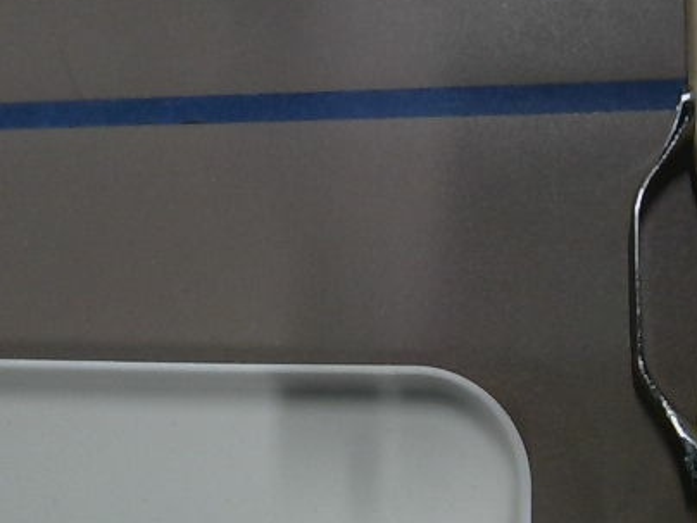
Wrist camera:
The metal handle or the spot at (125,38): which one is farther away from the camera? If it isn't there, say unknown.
spot at (125,38)

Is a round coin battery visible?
no

